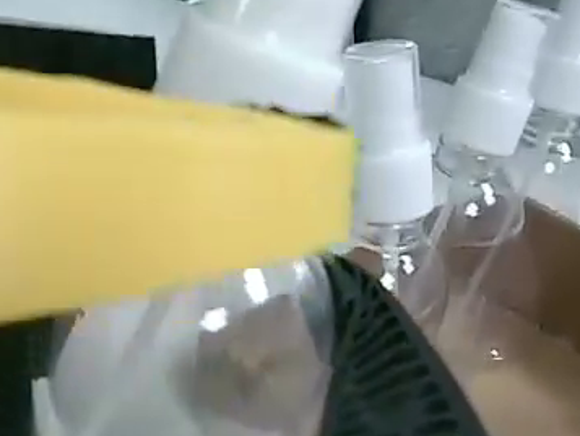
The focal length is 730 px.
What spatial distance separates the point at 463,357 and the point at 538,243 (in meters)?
0.053

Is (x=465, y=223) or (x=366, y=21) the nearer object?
(x=465, y=223)

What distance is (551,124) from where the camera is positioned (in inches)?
9.61

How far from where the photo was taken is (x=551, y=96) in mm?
237

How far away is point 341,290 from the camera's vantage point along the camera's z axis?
0.118 m

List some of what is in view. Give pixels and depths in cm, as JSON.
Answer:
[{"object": "cardboard box", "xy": [558, 313], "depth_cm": 31.1}]

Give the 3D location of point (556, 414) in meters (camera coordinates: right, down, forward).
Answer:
(0.096, 0.070, 0.285)

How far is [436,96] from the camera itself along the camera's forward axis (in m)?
0.473

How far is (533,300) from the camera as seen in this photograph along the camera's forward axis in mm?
316

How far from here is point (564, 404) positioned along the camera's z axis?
0.288 m

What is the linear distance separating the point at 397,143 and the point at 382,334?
7.4 centimetres

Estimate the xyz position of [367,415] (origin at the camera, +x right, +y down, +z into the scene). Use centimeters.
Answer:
(0.9, 2.4, 9.5)

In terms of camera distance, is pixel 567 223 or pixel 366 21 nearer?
pixel 567 223

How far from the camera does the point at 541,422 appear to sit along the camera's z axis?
281 mm

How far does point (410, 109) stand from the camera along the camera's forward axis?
0.172 metres

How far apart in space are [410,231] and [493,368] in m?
0.133
